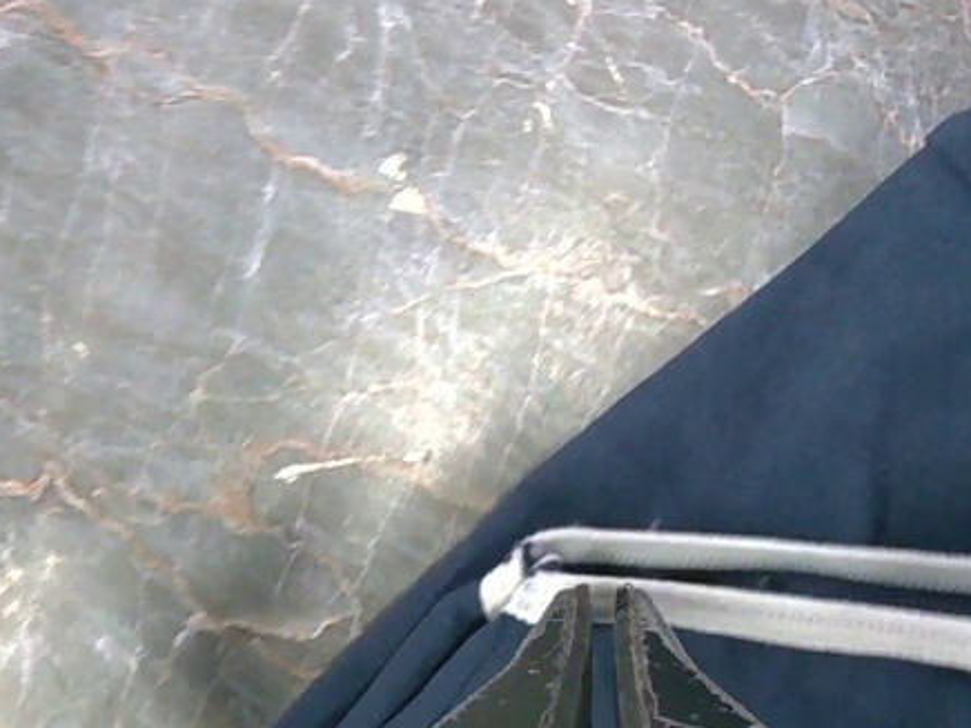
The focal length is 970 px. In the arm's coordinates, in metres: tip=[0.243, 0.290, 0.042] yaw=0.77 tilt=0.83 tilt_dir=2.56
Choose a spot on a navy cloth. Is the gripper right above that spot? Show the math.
Navy cloth: pixel (940, 397)
Spot straight below the gripper: (645, 572)
Gap right in the image ≈ 0.052 m
Gap up in the image ≈ 0.032 m
Image right, in the arm's axes = (cos(yaw), sin(yaw)) = (cos(0.77), sin(0.77)) = (0.718, 0.696)
Image up, in the arm's axes = (-sin(yaw), cos(yaw)) = (-0.696, 0.718)
Move = gap right · image right + gap up · image up = 0.052 · (0.718, 0.696) + 0.032 · (-0.696, 0.718) = (0.015, 0.059) m
Target = tip + move = (0.243, 0.290) + (0.015, 0.059) = (0.258, 0.349) m
Length of the move = √(0.015² + 0.059²) = 0.061 m
Lined up (within 0.02 m)? 0.061 ≥ 0.02, so no
